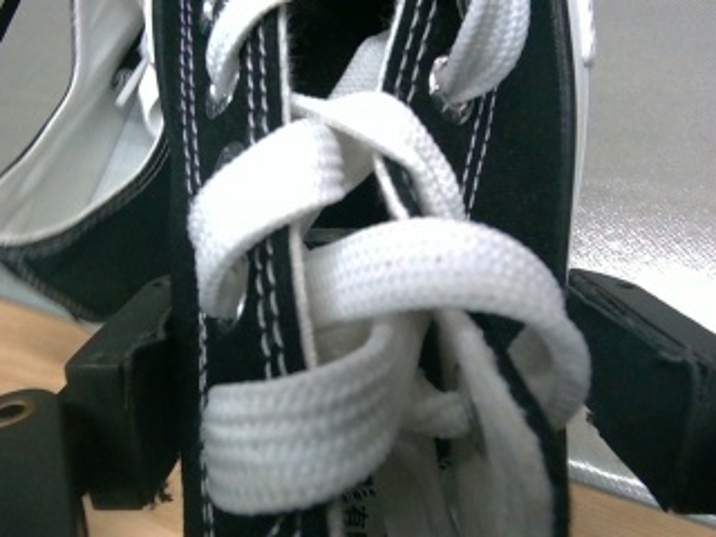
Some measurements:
<question>How far from the camera would you say the point at [25, 101] is? A rough figure will do.</question>
<answer>26 centimetres</answer>
<question>Say which is nearer to the lens: the point at [435, 164] or the point at [66, 184].</question>
<answer>the point at [435, 164]</answer>
<question>Judging by depth only, is the point at [649, 262] nearer to the viewer than the point at [553, 52]?</question>
<answer>no</answer>
<question>What distance separates the point at [600, 86] from the camera? A rough figure will do.</question>
<answer>18 centimetres</answer>
